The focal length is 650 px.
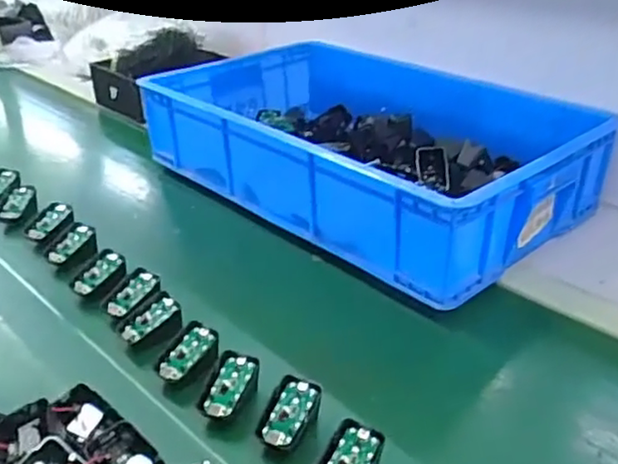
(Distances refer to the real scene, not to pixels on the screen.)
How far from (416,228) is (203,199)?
16.56 inches

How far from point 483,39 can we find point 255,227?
0.605m

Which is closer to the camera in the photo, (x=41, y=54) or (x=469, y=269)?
(x=469, y=269)

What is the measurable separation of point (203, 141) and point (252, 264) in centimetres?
21.3

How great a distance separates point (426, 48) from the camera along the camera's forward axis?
1.304 m

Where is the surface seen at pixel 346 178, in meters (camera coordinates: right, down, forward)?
(0.046, -0.065, 0.787)

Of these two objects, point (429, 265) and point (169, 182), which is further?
point (169, 182)

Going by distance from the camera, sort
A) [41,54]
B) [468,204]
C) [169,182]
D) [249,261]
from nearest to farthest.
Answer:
[468,204] < [249,261] < [169,182] < [41,54]

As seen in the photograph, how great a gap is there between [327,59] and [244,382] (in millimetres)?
804

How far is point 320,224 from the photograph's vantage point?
2.801 ft

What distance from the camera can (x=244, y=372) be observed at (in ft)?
2.110

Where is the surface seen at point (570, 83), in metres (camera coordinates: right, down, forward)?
(0.451, -0.256, 1.112)

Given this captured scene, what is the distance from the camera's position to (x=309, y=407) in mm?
603

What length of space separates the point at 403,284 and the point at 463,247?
9.5 centimetres

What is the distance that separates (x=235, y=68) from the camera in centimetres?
119.6

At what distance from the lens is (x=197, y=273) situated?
1.011m

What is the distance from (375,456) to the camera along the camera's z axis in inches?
21.65

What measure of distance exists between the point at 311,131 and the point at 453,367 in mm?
545

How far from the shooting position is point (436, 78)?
117.7 centimetres

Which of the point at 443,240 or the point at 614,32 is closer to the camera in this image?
the point at 443,240

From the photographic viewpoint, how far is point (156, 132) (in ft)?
3.598

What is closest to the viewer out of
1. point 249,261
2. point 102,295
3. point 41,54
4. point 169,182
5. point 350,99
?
point 102,295

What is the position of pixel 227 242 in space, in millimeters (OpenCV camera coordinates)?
(-124, 16, 991)
